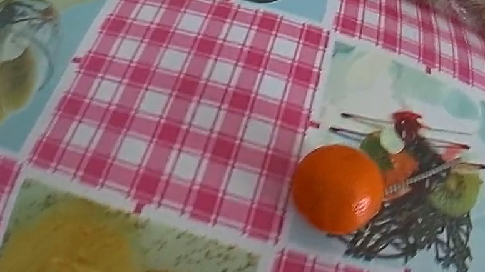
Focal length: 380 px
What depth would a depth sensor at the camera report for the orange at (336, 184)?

roughly 14.1 cm

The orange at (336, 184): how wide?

roughly 3.5 cm

